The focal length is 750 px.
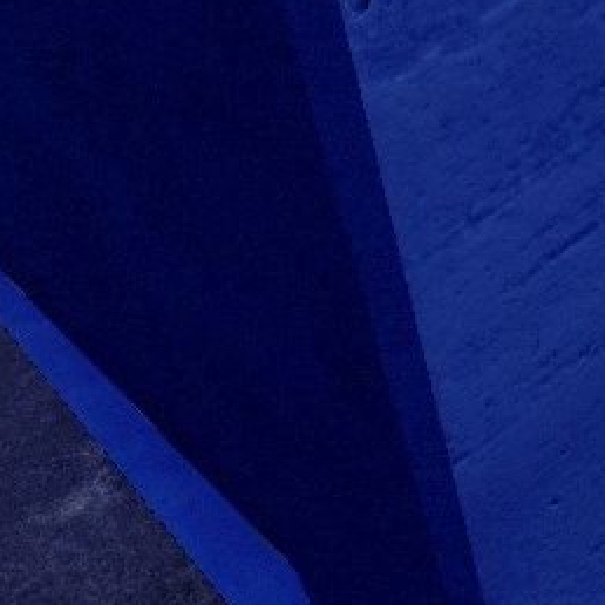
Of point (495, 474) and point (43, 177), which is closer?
point (495, 474)

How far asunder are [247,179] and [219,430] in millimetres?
3638

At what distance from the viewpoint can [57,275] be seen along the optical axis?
267 inches

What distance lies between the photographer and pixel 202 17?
1186 mm

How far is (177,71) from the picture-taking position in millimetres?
1359

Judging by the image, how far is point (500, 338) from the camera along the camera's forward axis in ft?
4.70

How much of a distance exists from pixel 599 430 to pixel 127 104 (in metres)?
1.24

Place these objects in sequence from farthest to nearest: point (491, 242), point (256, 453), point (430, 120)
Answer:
point (256, 453), point (491, 242), point (430, 120)

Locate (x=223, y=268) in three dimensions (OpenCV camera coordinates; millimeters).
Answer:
(-189, -77, 1711)

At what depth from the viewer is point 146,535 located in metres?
5.83

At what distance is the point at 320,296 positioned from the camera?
140cm

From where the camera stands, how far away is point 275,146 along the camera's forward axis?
4.03 feet

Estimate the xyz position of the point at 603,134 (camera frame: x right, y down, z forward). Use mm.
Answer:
(501, -288, 1419)

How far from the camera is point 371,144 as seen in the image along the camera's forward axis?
1.11 m

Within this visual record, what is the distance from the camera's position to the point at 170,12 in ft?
4.14

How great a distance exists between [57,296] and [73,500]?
7.27 ft

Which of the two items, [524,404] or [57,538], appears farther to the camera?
[57,538]

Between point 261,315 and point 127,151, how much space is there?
0.54m

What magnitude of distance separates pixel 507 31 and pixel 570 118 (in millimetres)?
226

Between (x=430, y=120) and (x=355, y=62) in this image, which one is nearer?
(x=355, y=62)

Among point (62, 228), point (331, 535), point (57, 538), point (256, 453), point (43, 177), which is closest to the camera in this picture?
point (331, 535)

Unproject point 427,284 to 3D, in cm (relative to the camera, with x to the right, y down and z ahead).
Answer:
(19, -3, 128)

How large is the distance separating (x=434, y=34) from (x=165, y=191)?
0.81 meters
